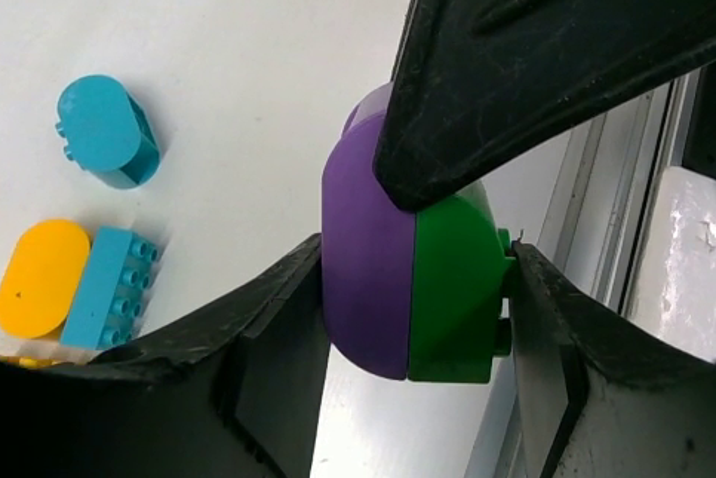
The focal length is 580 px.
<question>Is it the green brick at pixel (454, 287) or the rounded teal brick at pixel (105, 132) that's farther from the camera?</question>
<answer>the rounded teal brick</answer>
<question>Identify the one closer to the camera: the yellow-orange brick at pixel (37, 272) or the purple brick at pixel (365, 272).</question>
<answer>the purple brick</answer>
